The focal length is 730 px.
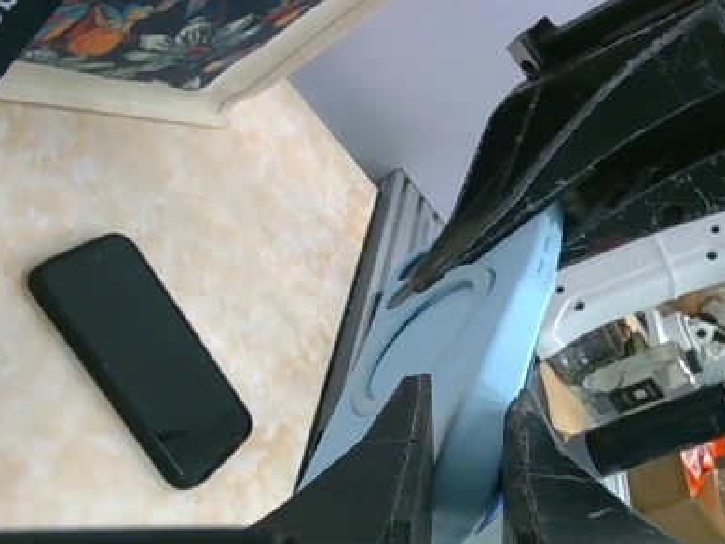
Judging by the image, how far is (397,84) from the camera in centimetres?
79.7

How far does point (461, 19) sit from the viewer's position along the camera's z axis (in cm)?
74.2

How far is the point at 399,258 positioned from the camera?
776mm

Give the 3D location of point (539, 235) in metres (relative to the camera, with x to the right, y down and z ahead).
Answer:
(0.052, -0.011, 0.210)

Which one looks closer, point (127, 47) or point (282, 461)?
point (127, 47)

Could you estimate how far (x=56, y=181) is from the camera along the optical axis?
46.1 cm

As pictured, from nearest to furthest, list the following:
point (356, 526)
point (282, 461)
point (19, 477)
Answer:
point (356, 526), point (19, 477), point (282, 461)

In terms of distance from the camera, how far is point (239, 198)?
60.0cm

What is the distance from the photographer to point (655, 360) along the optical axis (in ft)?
3.244

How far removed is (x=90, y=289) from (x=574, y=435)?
710 millimetres

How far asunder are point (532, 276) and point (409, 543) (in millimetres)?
123

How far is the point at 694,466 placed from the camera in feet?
9.442

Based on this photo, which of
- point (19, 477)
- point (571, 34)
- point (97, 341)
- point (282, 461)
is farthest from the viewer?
point (282, 461)

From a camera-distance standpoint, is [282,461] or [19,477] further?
[282,461]

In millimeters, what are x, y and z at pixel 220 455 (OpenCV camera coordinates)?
(-85, 112, 452)

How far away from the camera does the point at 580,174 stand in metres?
0.213

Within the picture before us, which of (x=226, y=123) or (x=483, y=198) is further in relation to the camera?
(x=226, y=123)

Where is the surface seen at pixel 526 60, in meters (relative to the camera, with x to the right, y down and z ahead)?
(0.058, -0.075, 0.257)

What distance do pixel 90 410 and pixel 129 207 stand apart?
147 millimetres

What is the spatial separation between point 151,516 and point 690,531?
294.4 cm

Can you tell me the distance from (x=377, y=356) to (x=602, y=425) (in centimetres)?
84.9

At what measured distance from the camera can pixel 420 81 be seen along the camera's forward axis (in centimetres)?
79.2
